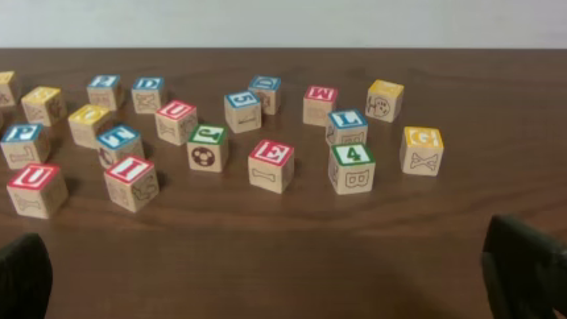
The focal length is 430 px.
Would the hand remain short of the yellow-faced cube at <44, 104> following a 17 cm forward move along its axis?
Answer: Yes
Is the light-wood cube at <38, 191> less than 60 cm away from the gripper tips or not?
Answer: Yes
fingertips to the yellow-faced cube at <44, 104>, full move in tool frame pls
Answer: 22.1 cm left, then 10.8 cm down, then 32.9 cm forward
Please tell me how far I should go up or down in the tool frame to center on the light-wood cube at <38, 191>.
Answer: 12.1 cm down
